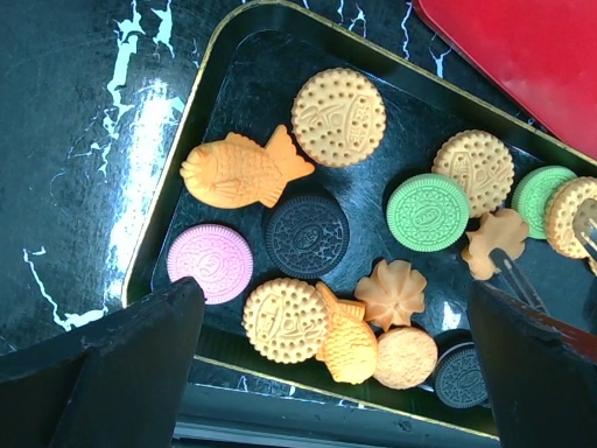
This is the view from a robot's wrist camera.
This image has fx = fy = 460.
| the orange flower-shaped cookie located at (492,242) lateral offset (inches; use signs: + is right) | 3.4 |
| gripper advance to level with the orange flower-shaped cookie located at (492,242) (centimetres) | 8.2 |
